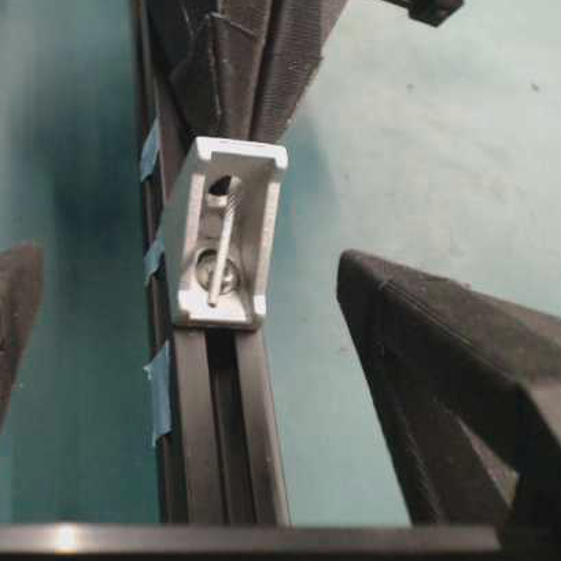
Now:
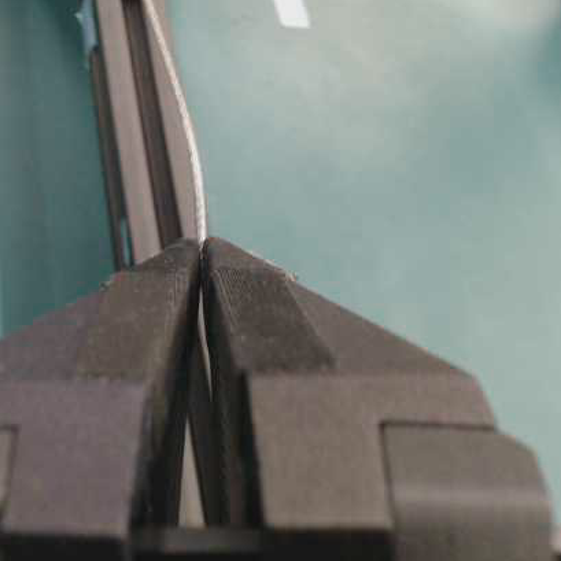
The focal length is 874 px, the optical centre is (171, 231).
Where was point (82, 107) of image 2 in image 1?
[142, 487]
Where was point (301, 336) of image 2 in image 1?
on the gripper
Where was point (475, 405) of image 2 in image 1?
on the gripper
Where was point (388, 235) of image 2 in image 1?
out of view
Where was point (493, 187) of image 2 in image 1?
out of view
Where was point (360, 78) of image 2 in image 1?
hidden
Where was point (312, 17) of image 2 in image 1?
hidden
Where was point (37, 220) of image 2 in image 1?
out of view
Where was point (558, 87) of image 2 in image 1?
out of view
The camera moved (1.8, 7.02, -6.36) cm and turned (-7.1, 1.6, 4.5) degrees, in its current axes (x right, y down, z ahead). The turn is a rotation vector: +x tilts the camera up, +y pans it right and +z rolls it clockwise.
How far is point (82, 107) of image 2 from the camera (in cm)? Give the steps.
Same point in image 1: (142, 487)
Lens distortion: small
Without the rotation = (142, 487) rotated by (7.1, -1.6, -4.5) degrees = (134, 376)
Parallax in y = 376 − 107 = 269 px
Pixels from centre = 376 − 231 = 145 px
Depth = (focal length × move down − pixels from centre × move ahead) ÷ parallax = (874 × 7.02 − 145 × (-6.36)) ÷ 269 = (6135.48 − (-922.2)) ÷ 269 = 7057.68 ÷ 269 = 26.2 cm
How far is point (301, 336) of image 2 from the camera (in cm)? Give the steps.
Same point in image 1: it moves with the camera, so can't triangulate
Depth by eye ≈ 7.8 cm
